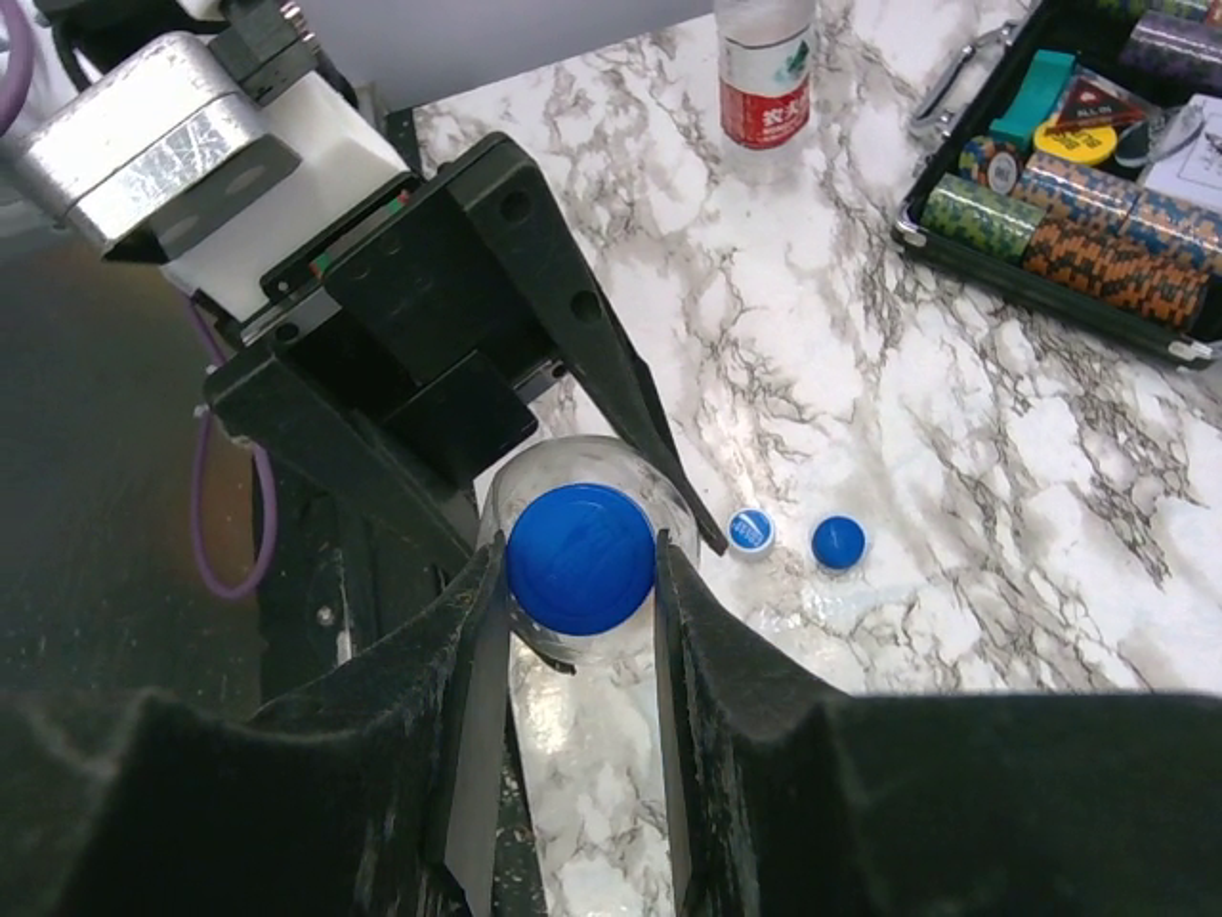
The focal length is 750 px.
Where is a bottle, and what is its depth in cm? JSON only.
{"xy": [766, 37], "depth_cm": 44.2}
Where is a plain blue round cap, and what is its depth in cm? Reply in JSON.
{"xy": [579, 554], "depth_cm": 14.2}
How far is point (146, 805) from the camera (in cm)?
3.4
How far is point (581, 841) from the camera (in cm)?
41.5
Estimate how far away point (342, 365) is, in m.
0.214
